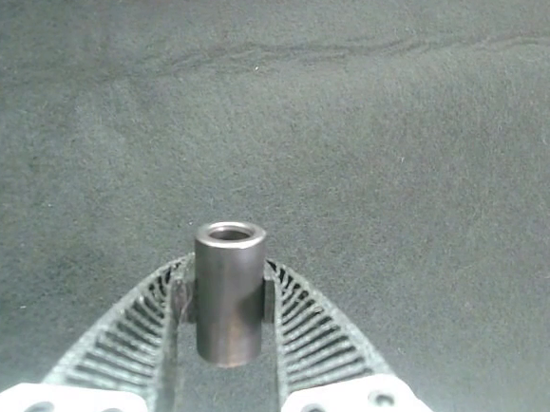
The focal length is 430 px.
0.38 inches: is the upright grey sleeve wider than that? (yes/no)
Yes.
